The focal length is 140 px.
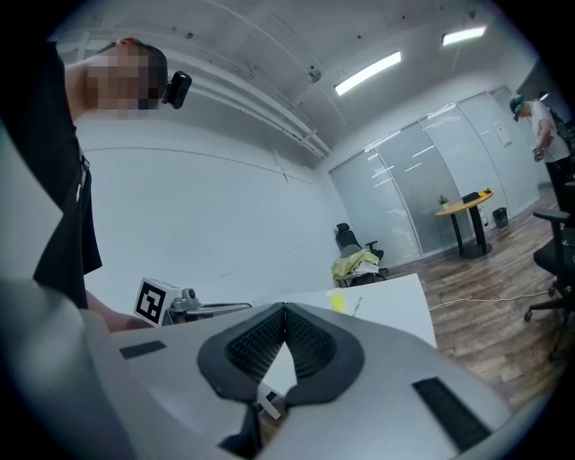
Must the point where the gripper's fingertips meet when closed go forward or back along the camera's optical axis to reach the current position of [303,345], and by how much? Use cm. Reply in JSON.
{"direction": "back", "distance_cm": 2.3}

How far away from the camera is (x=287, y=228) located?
1.47 meters

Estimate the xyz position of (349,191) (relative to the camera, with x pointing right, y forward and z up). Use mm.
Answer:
(1202, 2479, 774)

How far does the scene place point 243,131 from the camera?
1526 millimetres

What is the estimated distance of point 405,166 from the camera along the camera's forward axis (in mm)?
1762

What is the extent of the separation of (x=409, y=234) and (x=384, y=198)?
776 millimetres

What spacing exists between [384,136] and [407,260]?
89.92 inches

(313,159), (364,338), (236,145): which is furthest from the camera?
(313,159)

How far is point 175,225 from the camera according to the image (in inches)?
27.60

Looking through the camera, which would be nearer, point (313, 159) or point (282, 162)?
point (282, 162)

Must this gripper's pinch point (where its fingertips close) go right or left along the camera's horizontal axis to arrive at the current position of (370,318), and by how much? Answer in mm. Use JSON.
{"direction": "right", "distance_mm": 276}

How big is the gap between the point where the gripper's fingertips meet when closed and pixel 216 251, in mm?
882

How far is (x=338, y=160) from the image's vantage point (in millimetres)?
2498

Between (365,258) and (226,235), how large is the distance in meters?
1.64

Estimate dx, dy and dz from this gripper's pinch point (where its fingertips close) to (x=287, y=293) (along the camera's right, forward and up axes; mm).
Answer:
(0, 1034, -499)

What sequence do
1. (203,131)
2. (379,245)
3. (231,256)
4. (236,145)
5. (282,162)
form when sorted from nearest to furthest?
(231,256) < (203,131) < (236,145) < (282,162) < (379,245)

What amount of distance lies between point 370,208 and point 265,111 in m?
2.28

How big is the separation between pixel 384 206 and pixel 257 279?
240.0 cm

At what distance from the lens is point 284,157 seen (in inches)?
80.87

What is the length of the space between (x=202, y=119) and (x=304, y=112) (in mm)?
1844

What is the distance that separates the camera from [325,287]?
1.60m

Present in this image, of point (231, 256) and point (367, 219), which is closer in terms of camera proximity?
point (231, 256)

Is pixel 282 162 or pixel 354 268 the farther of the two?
pixel 282 162

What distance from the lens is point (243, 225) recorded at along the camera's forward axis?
3.540ft

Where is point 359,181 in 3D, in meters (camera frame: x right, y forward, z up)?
(1.370, 2.323, 0.956)

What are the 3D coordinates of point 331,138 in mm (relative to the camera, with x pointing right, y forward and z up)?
(936, 2482, 1963)

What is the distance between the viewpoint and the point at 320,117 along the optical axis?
2.22 metres
